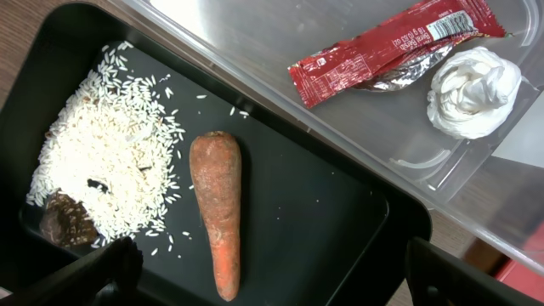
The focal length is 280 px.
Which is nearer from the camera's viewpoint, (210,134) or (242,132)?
(210,134)

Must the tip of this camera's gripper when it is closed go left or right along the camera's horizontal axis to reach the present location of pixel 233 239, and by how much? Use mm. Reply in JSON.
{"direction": "left", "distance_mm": 27}

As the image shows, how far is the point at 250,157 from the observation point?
0.21 m

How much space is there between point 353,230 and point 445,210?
75 mm

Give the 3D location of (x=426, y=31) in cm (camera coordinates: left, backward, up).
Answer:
(-9.6, -17.2, 7.7)

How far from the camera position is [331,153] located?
0.647ft

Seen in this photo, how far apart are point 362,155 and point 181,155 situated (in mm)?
135

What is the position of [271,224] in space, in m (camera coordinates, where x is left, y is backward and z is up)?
(0.001, -0.215, -0.055)

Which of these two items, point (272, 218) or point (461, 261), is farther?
point (272, 218)

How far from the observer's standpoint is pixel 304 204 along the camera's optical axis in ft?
0.70

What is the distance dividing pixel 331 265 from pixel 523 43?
8.49 inches

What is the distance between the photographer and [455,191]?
21.3 cm

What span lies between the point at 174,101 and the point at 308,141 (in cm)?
10.2

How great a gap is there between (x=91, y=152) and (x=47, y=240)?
83mm

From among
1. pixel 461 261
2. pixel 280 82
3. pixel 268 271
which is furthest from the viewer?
pixel 268 271

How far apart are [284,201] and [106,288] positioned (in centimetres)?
14.5

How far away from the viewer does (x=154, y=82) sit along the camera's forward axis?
0.20 meters

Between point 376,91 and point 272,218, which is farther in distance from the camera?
point 272,218

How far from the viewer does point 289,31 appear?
19.5cm

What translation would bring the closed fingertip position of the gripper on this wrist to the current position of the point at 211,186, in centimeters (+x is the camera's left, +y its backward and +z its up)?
(3.8, -8.2, 1.3)

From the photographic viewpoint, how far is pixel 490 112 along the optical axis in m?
0.16

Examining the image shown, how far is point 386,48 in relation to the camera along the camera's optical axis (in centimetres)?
17.5

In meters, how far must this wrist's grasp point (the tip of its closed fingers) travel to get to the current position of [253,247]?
0.13

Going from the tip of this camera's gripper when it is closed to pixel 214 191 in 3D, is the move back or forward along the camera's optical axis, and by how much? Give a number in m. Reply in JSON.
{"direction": "forward", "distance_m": 0.083}

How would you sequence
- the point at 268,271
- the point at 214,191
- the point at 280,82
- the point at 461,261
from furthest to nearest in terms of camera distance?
the point at 268,271 → the point at 280,82 → the point at 214,191 → the point at 461,261

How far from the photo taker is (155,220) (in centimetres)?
21.2

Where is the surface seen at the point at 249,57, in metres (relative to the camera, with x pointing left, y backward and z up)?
(0.017, -0.197, 0.069)
